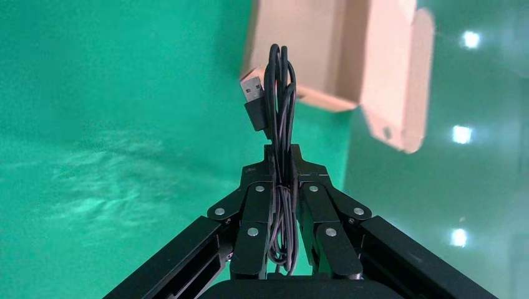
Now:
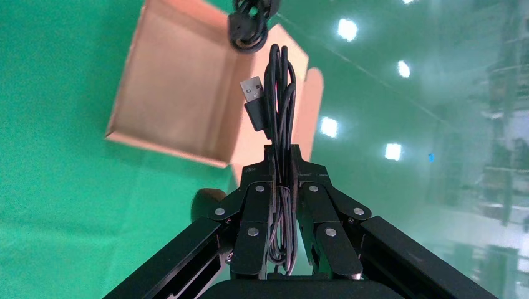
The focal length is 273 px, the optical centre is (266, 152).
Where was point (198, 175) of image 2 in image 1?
[321, 122]
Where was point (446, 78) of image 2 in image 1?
out of view
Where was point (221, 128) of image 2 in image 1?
[339, 72]
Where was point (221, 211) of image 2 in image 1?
on the gripper
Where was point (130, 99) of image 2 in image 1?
[256, 42]
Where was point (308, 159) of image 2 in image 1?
[425, 108]
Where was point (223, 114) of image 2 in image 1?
[340, 58]
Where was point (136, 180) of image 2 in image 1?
hidden
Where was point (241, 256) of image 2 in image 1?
on the gripper
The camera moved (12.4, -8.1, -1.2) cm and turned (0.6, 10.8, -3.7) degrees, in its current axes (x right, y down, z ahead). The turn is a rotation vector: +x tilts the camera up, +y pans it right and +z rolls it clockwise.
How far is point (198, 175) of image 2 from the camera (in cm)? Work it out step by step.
Match in image 1: (321, 122)
Lens distortion: small
Corrected for the turn = (321, 122) rotated by (-0.6, -10.8, 3.7) degrees = (270, 127)
Shift in x = 270 − 198 = 72 px
Pixels from centre = 270 − 266 = 4 px
Depth = (focal length × move right − pixels from centre × move ahead) ÷ shift = (273 × 12.4 − 4 × (-1.2)) ÷ 72 = (3385.2 − (-4.8)) ÷ 72 = 3390 ÷ 72 = 47.1 cm
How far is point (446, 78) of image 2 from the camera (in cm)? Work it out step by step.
Match in image 1: out of view, so can't triangulate
Depth by eye ≈ 101.6 cm
